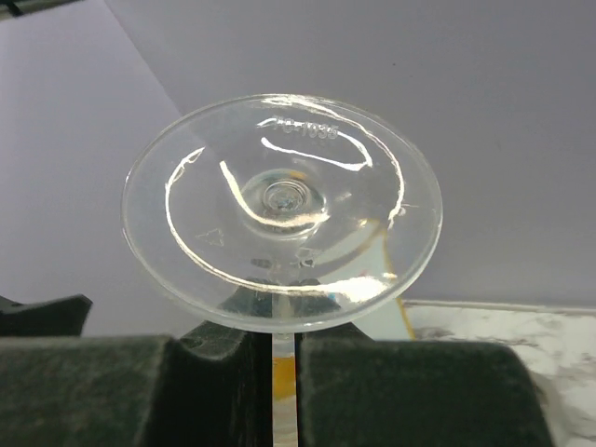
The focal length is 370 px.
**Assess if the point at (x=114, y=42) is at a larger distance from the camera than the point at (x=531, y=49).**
Yes

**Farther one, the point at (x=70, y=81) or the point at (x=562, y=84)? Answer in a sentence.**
The point at (x=70, y=81) sits farther back.

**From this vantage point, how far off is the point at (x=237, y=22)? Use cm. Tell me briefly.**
Around 63.4cm.

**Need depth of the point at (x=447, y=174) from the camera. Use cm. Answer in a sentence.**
I'd say 60.3cm.

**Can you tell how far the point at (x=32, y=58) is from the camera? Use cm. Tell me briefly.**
Looks like 71.4cm.

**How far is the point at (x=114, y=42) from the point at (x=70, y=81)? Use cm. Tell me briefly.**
Just about 14.7cm.

